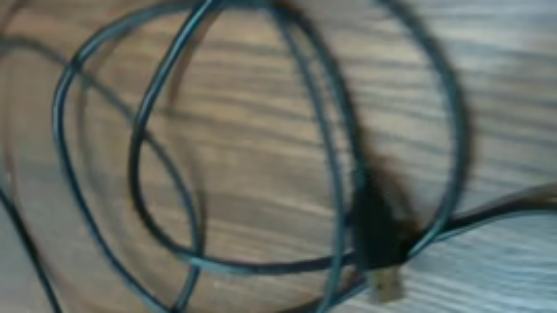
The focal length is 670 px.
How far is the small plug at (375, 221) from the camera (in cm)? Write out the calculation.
Actual size ~ 4.5 cm
Edges: (370, 177), (386, 301)
Size in pixels = sqrt((386 - 370)**2 + (301 - 177)**2) = 125 px
Depth = focal length * actual size / size in pixels = 670 * 4.5 / 125 = 24.1 cm
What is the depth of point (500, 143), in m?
0.219
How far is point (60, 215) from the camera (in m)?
0.333
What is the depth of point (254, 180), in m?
0.270
